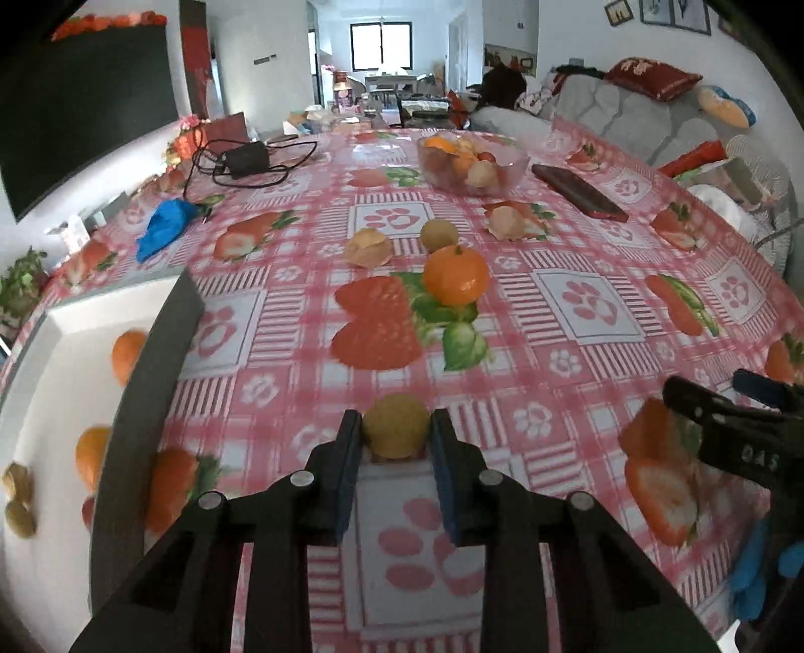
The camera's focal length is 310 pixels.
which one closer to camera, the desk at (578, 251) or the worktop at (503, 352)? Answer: The worktop
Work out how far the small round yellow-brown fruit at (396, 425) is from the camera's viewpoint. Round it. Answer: 11 cm
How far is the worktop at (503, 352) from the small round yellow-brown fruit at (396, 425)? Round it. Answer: 8 cm
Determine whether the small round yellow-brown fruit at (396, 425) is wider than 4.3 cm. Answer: No
